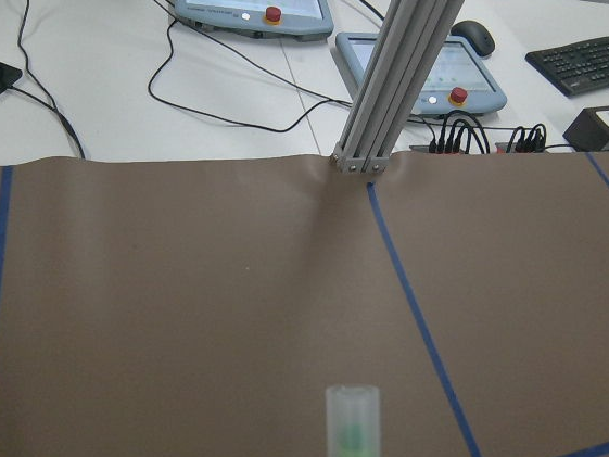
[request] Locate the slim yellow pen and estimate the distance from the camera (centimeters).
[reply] I can't answer that: there isn't a slim yellow pen in the photo.
[request] Does the photo show an aluminium post?
[reply] yep
